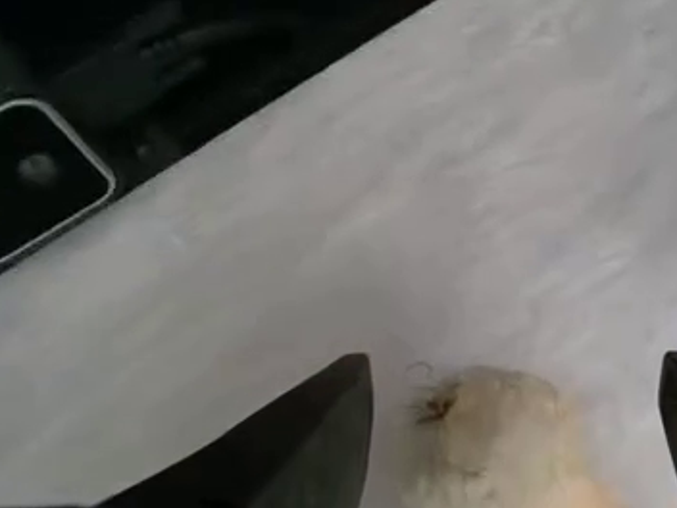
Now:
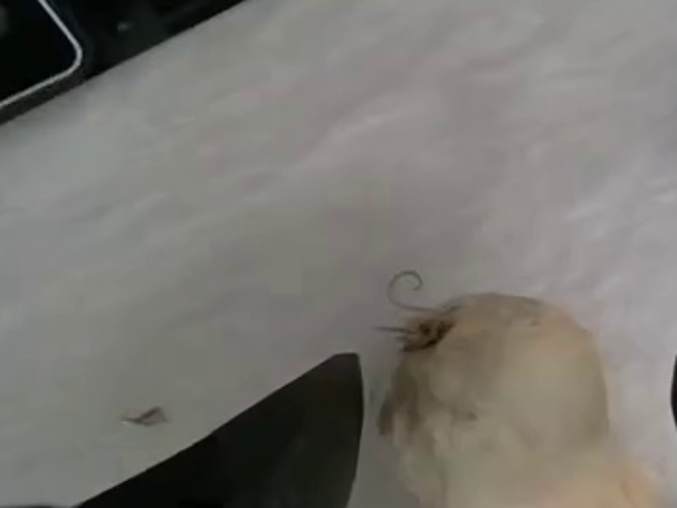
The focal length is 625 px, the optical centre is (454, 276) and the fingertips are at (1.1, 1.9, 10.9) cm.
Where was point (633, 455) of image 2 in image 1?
[604, 482]
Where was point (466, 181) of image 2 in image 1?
[447, 264]
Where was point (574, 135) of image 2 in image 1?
[534, 216]
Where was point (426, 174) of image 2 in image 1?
[412, 260]
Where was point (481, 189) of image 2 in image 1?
[461, 270]
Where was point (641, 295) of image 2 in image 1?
[602, 349]
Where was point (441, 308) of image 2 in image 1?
[443, 386]
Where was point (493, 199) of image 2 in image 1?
[471, 277]
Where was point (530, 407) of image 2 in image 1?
[521, 460]
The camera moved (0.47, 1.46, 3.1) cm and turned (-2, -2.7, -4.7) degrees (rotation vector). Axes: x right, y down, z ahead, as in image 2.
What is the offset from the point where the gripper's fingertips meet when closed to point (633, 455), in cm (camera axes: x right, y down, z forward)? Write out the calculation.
In image 1: (604, 482)
Lens distortion: small, but the point shifts too little to triangulate reliably
Estimated depth: about 14.2 cm
Right of the camera = (x - centre x) * depth / focal length = (633 - 454) * 14.2 / 625 = 4.1 cm
Down from the camera = (y - centre y) * depth / focal length = (455 - 276) * 14.2 / 625 = 4.1 cm
From the fingertips = (right, down, depth) - fingertips = (4.1, 4.1, 14.2) - (1.1, 1.9, 10.9) = (3.0, 2.2, 3.3) cm
If I closed now, would that point be between the fingertips? no
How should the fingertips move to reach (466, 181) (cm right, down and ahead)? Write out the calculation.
In image 1: (447, 264)
Lens distortion: small
Without the rotation = (447, 264) rotated by (2, 2.7, 4.7) degrees = (478, 243)
Shift in y = 243 - 181 = 62 px
Pixels from centre = 243 - 276 = -33 px
Depth = (focal length * move down - pixels from centre * move ahead) / shift = (625 * 1.46 - (-33) * 3.1) / 62 = (912.5 - (-102.3)) / 62 = 1014.8 / 62 = 16.4 cm
Right of the camera = (x - centre x) * depth / focal length = (466 - 454) * 16.4 / 625 = 0.3 cm
Down from the camera = (y - centre y) * depth / focal length = (181 - 276) * 16.4 / 625 = -2.5 cm
From the fingertips = (right, down, depth) - fingertips = (0.3, -2.5, 16.4) - (1.1, 1.9, 10.9) = (-0.8, -4.4, 5.5) cm
If I closed now, would that point be between the fingertips? no
